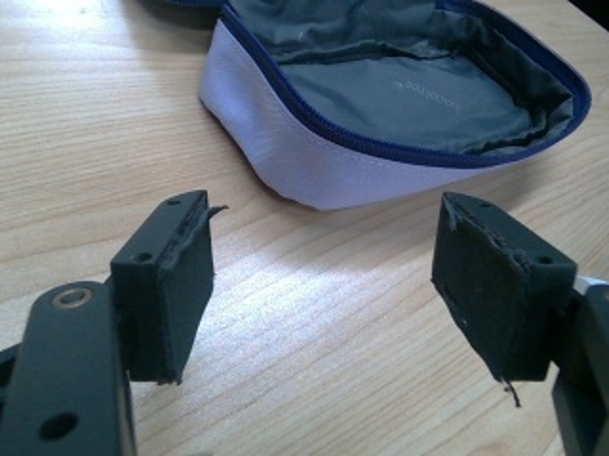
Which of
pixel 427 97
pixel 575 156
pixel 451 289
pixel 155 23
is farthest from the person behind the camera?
pixel 575 156

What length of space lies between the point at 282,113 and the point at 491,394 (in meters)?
0.132

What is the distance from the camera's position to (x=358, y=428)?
0.134m

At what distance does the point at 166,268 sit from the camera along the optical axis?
7.4 centimetres

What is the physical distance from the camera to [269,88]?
0.155m

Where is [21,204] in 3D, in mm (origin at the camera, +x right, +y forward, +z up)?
(-97, 140, 8)

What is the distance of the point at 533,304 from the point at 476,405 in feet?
0.310

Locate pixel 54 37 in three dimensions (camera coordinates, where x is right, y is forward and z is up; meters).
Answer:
(-0.116, 0.189, 0.089)

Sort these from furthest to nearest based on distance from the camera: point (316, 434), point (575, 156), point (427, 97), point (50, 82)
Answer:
point (575, 156), point (427, 97), point (50, 82), point (316, 434)

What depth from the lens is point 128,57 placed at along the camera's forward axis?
0.197 meters

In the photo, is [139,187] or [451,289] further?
[139,187]

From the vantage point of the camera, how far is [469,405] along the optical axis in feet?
0.497

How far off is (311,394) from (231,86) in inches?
5.00

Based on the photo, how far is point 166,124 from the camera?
181 millimetres

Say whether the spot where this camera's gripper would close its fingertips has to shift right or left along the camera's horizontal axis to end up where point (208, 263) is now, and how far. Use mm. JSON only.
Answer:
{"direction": "left", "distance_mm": 27}

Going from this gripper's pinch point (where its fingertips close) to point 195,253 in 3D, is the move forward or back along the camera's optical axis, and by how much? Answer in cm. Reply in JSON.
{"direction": "back", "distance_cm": 1.7}

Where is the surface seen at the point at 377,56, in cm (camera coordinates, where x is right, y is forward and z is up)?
(4.6, 26.1, 10.9)

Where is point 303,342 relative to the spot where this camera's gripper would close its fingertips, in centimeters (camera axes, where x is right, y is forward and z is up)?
(-0.4, 3.7, -4.5)

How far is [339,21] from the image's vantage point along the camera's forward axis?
0.813ft

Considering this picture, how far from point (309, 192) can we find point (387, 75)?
13.0cm

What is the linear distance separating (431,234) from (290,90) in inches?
3.84

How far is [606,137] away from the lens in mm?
320

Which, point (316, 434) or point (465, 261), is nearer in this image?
point (465, 261)

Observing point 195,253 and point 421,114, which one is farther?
point 421,114

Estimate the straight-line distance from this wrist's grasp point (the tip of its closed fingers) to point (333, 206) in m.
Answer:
0.061

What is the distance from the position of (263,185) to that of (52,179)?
0.080 metres

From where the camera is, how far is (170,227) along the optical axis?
85 mm
